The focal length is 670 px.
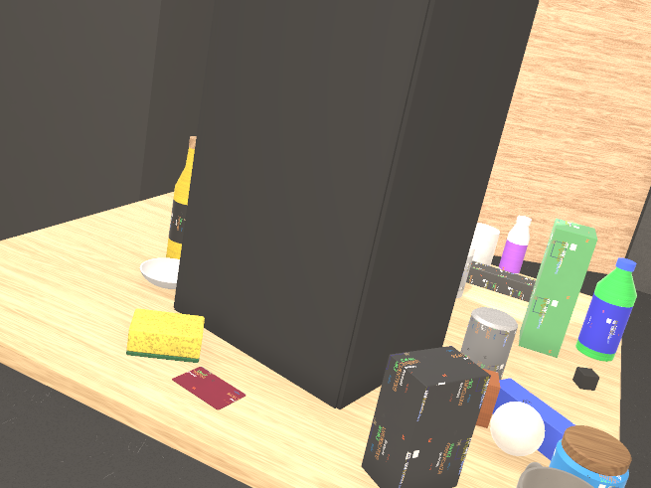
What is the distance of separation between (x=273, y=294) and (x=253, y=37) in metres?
0.345

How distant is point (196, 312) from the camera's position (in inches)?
40.60

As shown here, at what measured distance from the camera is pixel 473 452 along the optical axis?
86.4cm

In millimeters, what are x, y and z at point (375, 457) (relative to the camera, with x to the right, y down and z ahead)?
(56, 241, 768)

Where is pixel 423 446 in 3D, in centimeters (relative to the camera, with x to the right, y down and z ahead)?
(10.5, 21.6, 73.0)

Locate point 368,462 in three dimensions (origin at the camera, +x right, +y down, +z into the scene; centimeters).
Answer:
(4.9, 25.0, 78.0)

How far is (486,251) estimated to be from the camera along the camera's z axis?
1469 mm

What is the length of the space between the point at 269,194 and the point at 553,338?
0.579 metres

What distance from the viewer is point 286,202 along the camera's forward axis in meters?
0.887

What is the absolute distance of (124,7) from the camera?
1.521 m

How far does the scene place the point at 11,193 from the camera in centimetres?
180.2

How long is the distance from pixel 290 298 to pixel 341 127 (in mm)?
243

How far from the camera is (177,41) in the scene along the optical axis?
1578 millimetres

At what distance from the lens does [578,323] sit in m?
1.342

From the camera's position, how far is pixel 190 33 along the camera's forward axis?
63.57 inches

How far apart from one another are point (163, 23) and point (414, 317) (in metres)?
0.946

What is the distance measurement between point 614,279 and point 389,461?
623mm
